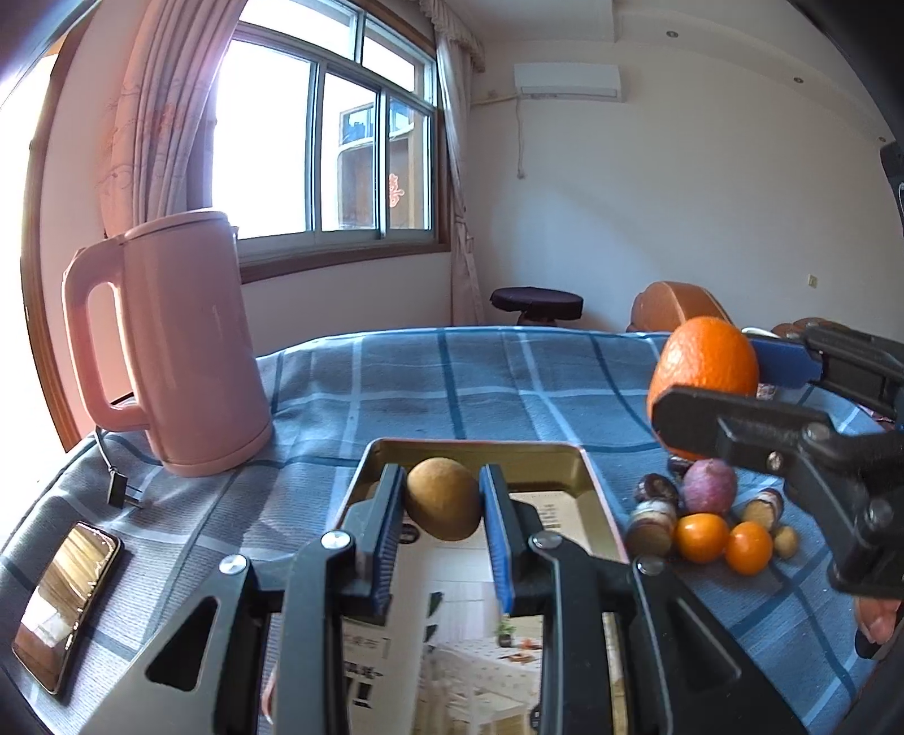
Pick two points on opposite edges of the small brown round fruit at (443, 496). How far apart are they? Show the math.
Physical size ≈ 2.7 cm
Edge pixels: (443, 457), (443, 540)
Apparent size = 540 - 457 = 83 px
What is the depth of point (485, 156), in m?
2.181
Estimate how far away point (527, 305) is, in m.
1.996
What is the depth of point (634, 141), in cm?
167.5
